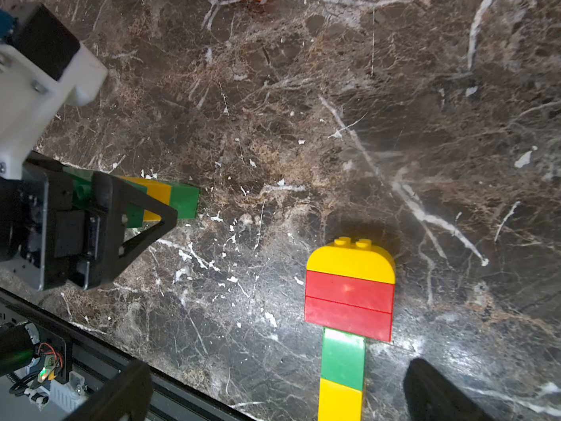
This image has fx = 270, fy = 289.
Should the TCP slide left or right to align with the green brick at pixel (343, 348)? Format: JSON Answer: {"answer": "right"}
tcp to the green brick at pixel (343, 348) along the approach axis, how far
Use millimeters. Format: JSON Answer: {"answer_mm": 76}
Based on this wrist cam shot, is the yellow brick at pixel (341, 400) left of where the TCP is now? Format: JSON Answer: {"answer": false}
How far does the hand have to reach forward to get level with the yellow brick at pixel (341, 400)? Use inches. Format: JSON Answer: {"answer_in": 2.4}
